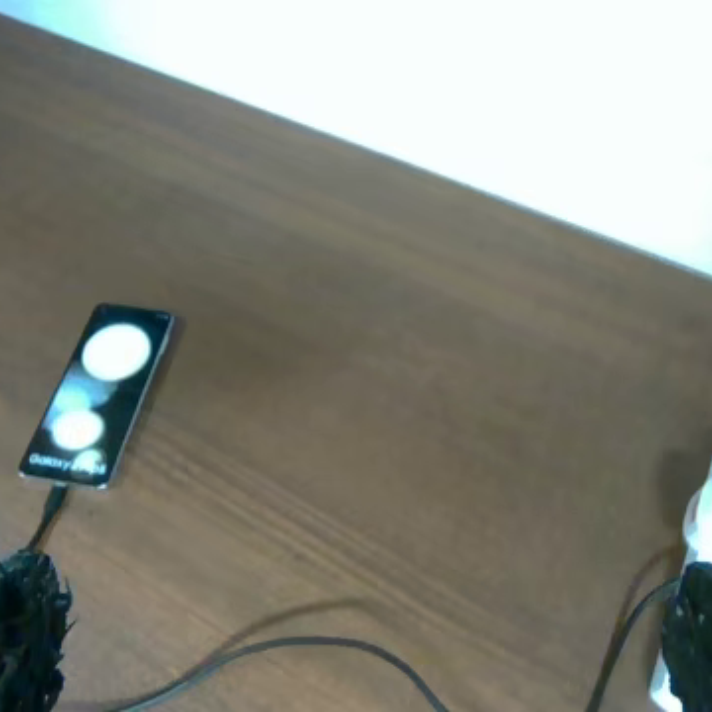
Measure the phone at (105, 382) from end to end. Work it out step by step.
Real size ≈ 16.3 cm
Edges: (61, 482), (138, 308)
Size in pixels = √((138 - 61)² + (482 - 308)²) = 190 px
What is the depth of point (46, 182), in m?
0.67
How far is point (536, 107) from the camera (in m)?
0.58
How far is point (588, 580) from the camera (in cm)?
45.3
